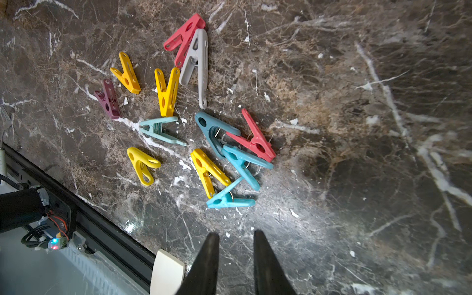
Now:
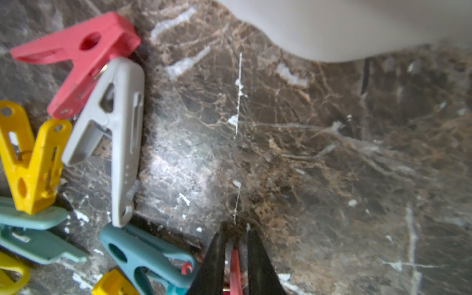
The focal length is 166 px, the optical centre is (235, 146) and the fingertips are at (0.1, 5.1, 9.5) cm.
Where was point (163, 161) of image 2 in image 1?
[218, 73]
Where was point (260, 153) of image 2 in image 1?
[262, 49]
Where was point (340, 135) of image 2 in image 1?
[300, 22]
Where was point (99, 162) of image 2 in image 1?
[191, 86]
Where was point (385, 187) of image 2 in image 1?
[336, 38]
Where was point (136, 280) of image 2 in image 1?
[211, 135]
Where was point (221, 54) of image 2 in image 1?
[236, 13]
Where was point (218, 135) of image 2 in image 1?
[241, 49]
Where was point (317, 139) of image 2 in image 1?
[289, 29]
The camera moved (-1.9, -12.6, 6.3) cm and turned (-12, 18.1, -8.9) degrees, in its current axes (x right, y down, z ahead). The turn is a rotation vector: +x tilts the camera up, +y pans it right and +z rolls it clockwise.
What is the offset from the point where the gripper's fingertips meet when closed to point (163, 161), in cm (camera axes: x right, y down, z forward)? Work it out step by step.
Match in image 1: (218, 73)
Lens distortion: small, but non-square pixels can throw off triangulation
Depth ~ 9.0 cm
Right of the camera = (x - centre x) * depth / focal length = (163 - 235) * 9.0 / 166 = -3.9 cm
Down from the camera = (y - centre y) * depth / focal length = (161 - 146) * 9.0 / 166 = 0.8 cm
Offset = (right, down, depth) - fingertips = (-3.9, 0.8, 9.0) - (0.1, 5.1, 9.5) = (-4.0, -4.3, -0.5) cm
Between the fingers? no
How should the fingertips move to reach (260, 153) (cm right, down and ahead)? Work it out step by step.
Match in image 1: (262, 49)
Lens distortion: small, but non-square pixels can throw off triangulation
Depth ~ 8.5 cm
Right of the camera = (x - centre x) * depth / focal length = (260 - 235) * 8.5 / 166 = 1.3 cm
Down from the camera = (y - centre y) * depth / focal length = (153 - 146) * 8.5 / 166 = 0.4 cm
Offset = (right, down, depth) - fingertips = (1.3, 0.4, 8.5) - (0.1, 5.1, 9.5) = (1.2, -4.7, -1.0) cm
Between the fingers? no
